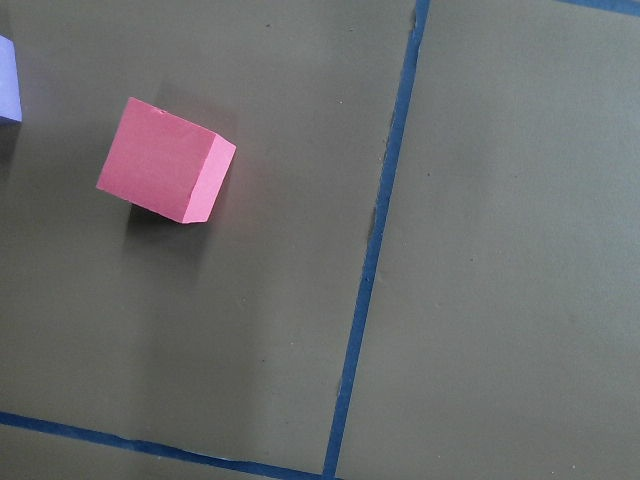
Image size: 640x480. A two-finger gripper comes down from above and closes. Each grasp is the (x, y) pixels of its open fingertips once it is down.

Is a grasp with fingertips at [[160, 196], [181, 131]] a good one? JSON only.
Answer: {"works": false, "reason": "too_narrow"}

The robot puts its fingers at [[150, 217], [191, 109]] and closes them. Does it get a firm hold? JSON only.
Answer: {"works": true}

